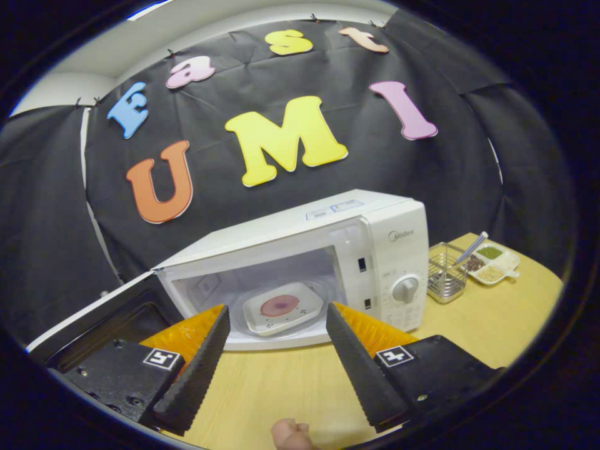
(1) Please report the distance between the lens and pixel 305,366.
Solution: approximately 264 mm
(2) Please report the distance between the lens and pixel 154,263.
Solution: approximately 624 mm
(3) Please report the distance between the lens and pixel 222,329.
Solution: approximately 110 mm
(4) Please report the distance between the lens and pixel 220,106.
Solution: approximately 564 mm
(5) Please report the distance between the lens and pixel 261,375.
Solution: approximately 251 mm
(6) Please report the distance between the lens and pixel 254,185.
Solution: approximately 610 mm
